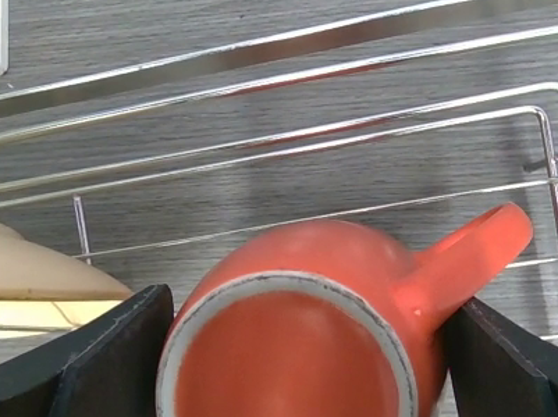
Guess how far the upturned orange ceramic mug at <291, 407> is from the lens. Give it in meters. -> 0.113 meters
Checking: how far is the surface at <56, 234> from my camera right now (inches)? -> 10.5 inches
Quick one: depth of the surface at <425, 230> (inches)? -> 9.1 inches
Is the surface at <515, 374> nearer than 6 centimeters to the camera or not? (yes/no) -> no
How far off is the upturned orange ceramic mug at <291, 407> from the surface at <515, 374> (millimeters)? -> 47 millimeters
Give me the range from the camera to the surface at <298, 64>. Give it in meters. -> 0.245 meters
